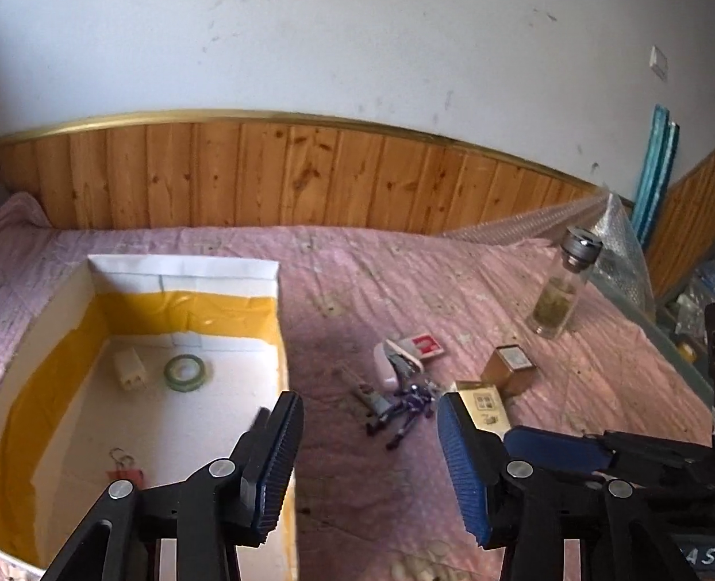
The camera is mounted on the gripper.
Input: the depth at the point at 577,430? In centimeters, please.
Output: 36.4 centimeters
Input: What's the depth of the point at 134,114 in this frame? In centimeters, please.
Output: 49.9 centimeters
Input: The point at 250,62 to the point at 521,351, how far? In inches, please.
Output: 25.0 inches
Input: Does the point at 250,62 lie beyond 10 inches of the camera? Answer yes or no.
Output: Yes
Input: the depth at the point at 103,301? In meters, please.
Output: 0.327 meters
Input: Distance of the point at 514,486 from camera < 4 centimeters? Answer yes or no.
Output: No
